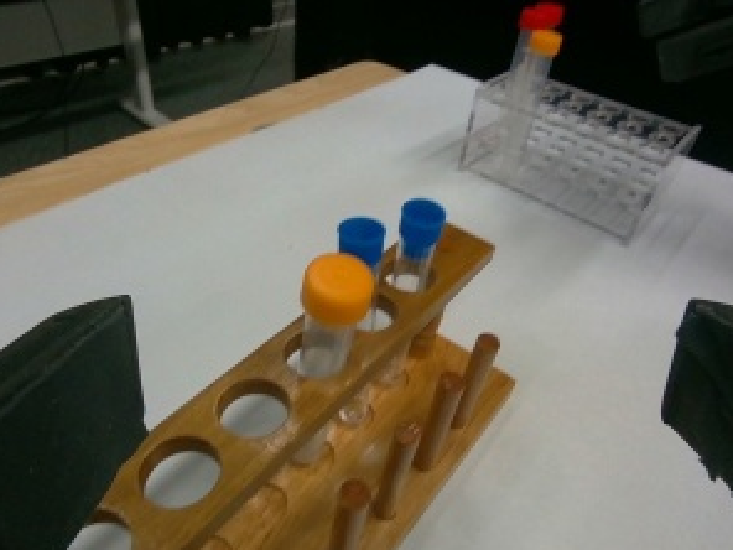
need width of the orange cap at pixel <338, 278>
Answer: 2.0 cm
